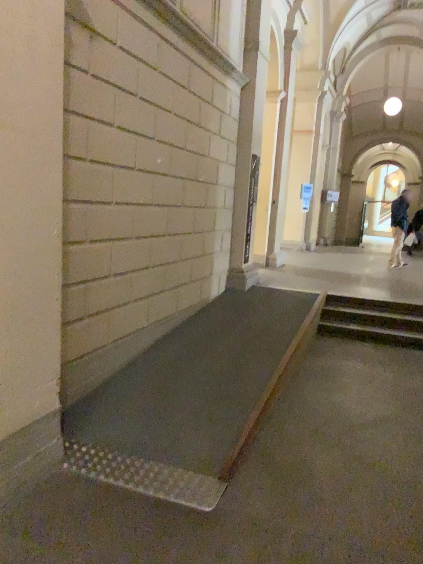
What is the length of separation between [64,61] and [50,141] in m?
0.73

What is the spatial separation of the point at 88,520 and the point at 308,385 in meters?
2.35

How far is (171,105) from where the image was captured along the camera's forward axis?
4348 millimetres

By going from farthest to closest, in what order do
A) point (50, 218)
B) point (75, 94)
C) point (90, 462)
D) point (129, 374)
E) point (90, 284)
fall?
point (129, 374)
point (90, 284)
point (75, 94)
point (90, 462)
point (50, 218)

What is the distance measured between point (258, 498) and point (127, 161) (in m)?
2.58

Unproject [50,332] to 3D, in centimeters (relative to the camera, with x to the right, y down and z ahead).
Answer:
(-88, 28, 255)

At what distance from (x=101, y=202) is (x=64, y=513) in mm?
2049

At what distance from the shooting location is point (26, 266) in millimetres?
2291

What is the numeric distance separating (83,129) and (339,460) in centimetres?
271

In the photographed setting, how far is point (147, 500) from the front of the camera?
7.89 feet

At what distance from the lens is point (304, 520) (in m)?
2.34

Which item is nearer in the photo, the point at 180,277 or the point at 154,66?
the point at 154,66

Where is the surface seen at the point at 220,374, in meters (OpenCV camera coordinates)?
(0.07, 0.78, 3.88)

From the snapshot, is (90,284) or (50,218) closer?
(50,218)

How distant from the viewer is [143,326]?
4285 millimetres

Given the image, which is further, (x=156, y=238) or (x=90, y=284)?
(x=156, y=238)

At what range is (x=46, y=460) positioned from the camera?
2574 millimetres

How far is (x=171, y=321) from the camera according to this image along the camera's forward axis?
16.1 feet

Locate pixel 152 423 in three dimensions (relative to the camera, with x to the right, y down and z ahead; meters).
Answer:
(-0.40, 0.96, 3.14)

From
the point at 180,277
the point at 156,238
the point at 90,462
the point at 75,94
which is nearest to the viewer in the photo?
the point at 90,462

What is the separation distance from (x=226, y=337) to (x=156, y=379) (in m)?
1.13

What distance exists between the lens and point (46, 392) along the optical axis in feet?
8.40

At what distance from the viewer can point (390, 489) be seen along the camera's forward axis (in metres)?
2.65
